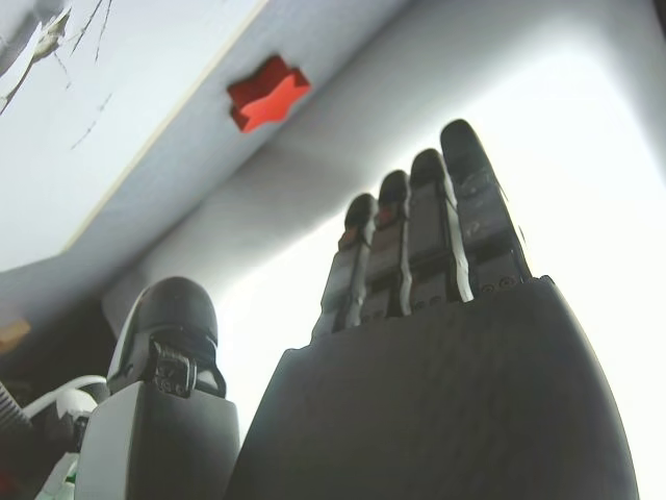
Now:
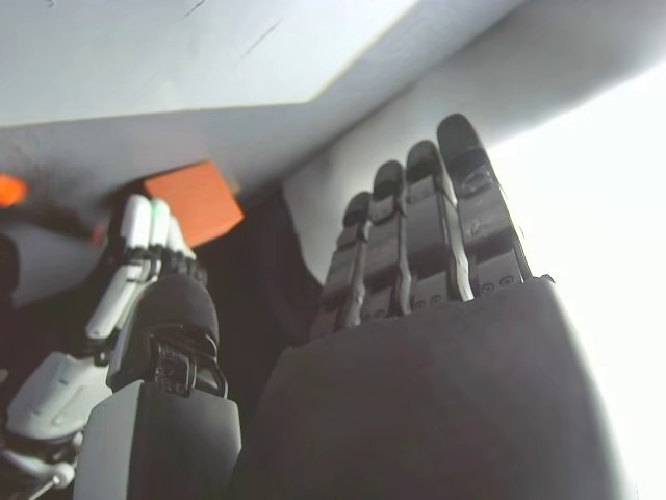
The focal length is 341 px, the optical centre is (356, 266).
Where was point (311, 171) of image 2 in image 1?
[127, 285]
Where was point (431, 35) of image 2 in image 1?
[182, 178]
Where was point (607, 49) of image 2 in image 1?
[340, 173]
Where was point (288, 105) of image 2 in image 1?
[38, 261]
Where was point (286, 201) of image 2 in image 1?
[108, 318]
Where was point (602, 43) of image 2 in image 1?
[335, 168]
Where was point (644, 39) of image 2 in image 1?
[362, 164]
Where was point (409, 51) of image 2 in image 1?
[166, 192]
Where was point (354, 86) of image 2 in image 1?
[120, 226]
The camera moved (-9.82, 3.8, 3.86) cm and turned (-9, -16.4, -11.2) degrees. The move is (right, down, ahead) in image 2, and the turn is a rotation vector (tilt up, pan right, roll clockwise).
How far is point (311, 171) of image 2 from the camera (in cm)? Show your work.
Same point in image 1: (127, 285)
Lens distortion: small
Corrected for the turn = (127, 285) rotated by (9, 16.4, 11.2) degrees = (252, 201)
Disparity in x = 252 - 311 = -59 px
Pixels from centre = 252 - 356 = -104 px
Depth = (focal length * move right - pixels from centre * move ahead) / disparity = (341 * (-9.82) - (-104) * 3.86) / (-59) = (-3348.62 - (-401.44)) / (-59) = -2947.18 / (-59) = 50.0 cm
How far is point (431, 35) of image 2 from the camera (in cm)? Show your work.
Same point in image 1: (182, 178)
Lens distortion: small
Corrected for the turn = (182, 178) rotated by (9, 16.4, 11.2) degrees = (309, 106)
Disparity in x = 309 - 431 = -122 px
Pixels from centre = 309 - 356 = -47 px
Depth = (focal length * move right - pixels from centre * move ahead) / disparity = (341 * (-9.82) - (-47) * 3.86) / (-122) = (-3348.62 - (-181.42)) / (-122) = -3167.2 / (-122) = 26.0 cm
